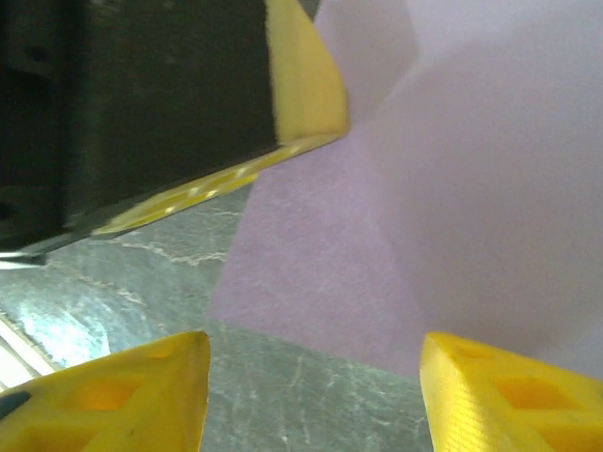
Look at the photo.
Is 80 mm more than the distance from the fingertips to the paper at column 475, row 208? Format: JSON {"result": true}
